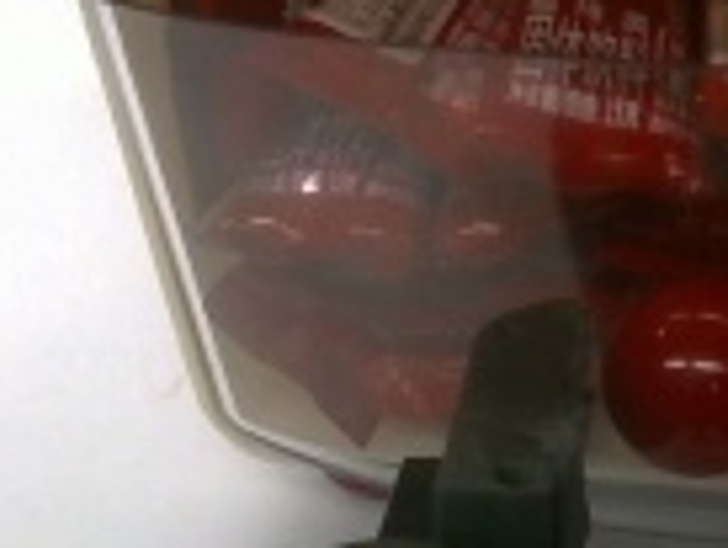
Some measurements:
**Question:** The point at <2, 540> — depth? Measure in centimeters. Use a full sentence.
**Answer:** In this image, the depth of the point at <2, 540> is roughly 17.5 cm.

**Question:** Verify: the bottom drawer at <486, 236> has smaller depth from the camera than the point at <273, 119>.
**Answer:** Yes.

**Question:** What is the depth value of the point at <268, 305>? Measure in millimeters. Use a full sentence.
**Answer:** The point at <268, 305> sits 136 mm from the camera.

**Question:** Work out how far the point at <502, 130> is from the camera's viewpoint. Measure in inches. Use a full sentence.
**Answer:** The camera is separated from the point at <502, 130> by 3.8 in.

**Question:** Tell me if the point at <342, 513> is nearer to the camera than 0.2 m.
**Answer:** Yes.

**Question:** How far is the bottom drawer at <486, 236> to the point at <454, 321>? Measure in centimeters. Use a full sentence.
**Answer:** A straight line from the bottom drawer at <486, 236> to the point at <454, 321> would be 1.3 cm long.

